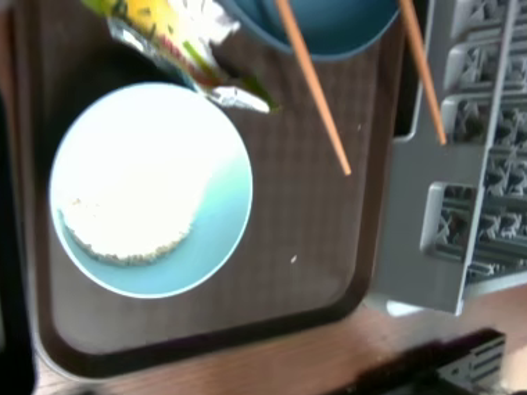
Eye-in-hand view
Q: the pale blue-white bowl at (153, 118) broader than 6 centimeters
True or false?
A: true
